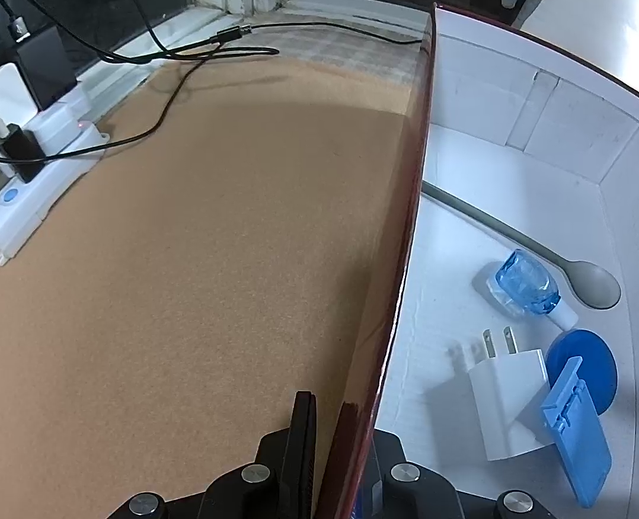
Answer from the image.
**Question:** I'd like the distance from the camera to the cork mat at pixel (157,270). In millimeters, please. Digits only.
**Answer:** 192

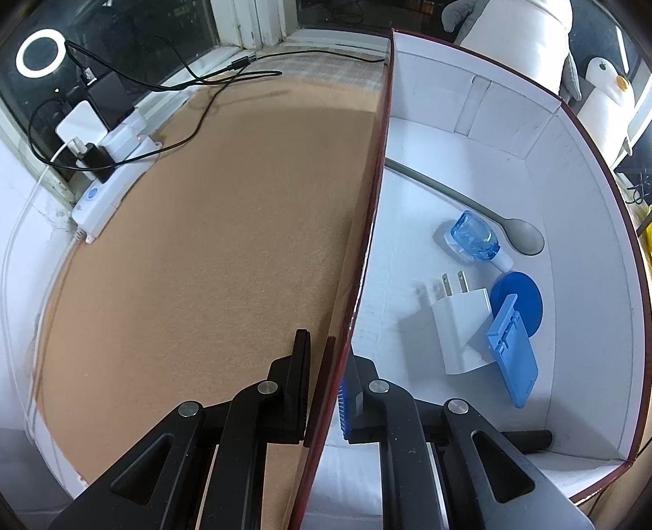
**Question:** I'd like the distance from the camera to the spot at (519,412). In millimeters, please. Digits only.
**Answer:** 123

